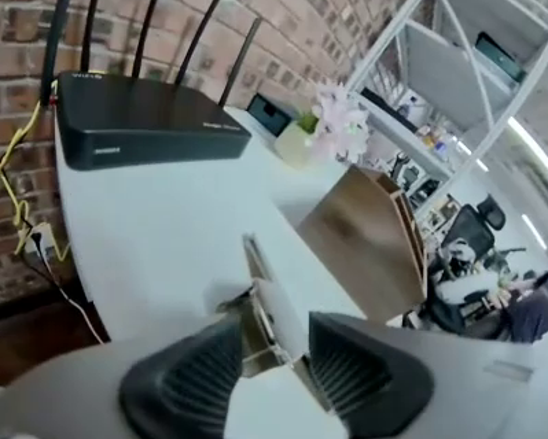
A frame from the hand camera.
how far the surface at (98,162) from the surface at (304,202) About 290 millimeters apart.
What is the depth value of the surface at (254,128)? Depth: 491 millimeters.
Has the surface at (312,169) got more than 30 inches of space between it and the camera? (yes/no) no
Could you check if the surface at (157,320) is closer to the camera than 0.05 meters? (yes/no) no
